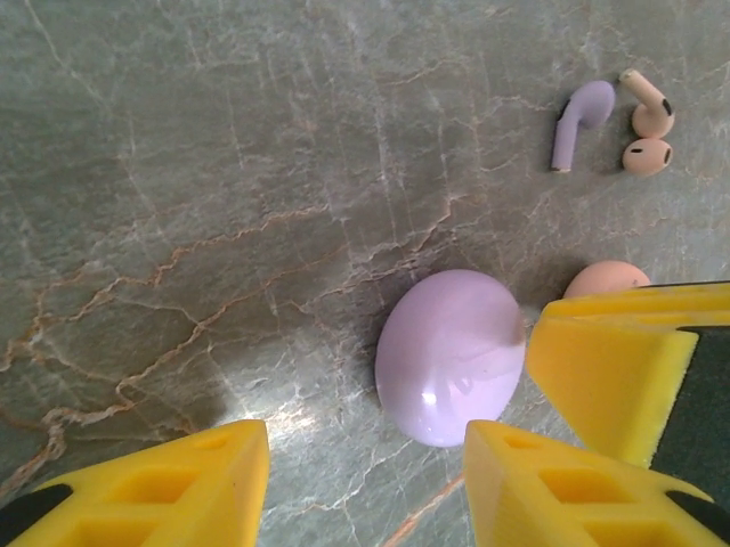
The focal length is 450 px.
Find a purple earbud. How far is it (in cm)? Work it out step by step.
Location: (589, 107)
Endpoints: (552, 158), (607, 82)
Span in pixels = sqrt((607 - 552)**2 + (158 - 82)**2) = 94 px
Real span ~ 2.9 cm
Depth = focal length * real span / span in pixels = 450 * 2.9 / 94 = 13.9 cm
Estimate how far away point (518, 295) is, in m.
0.158
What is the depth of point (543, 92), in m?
0.146
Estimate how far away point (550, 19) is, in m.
0.142
